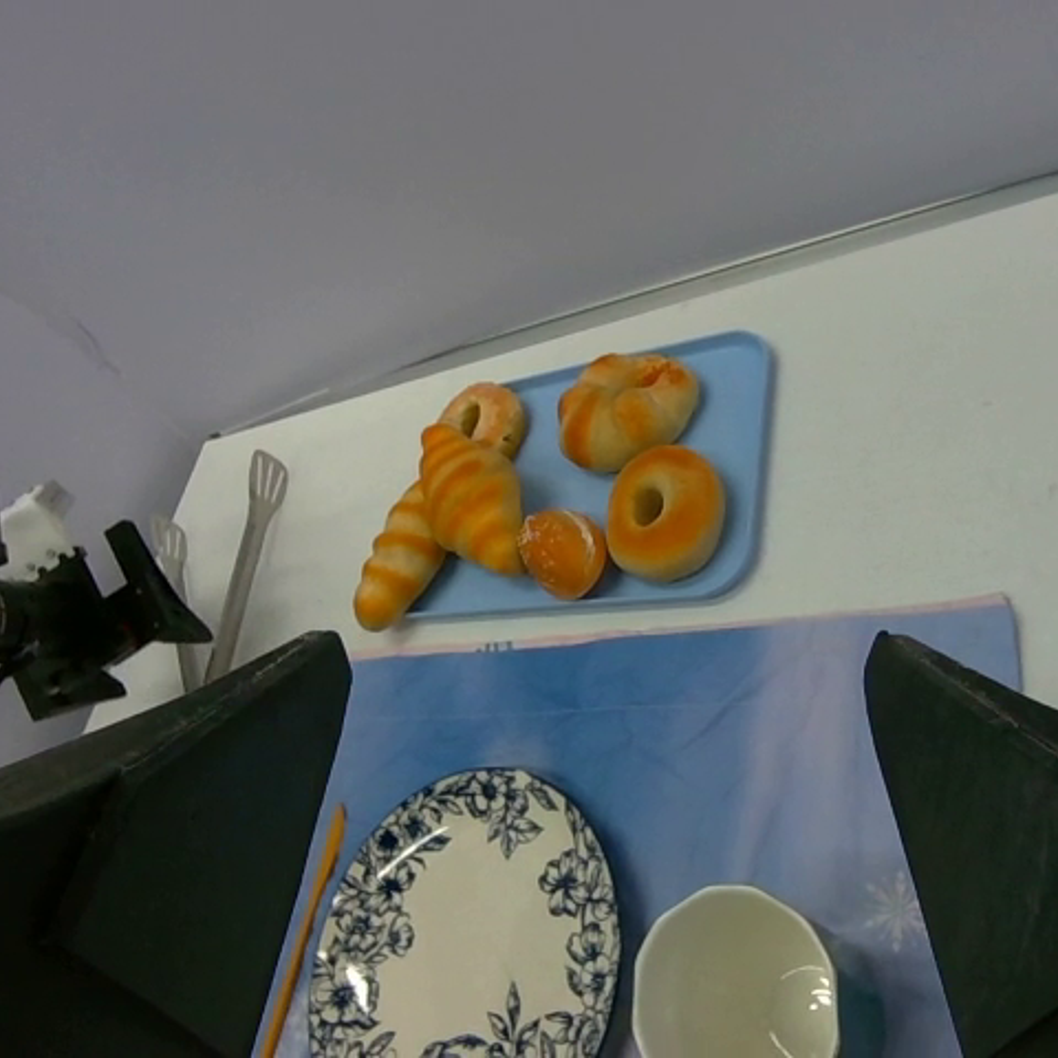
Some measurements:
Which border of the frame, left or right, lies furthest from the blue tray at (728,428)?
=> Left
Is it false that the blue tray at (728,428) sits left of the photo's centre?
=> Yes
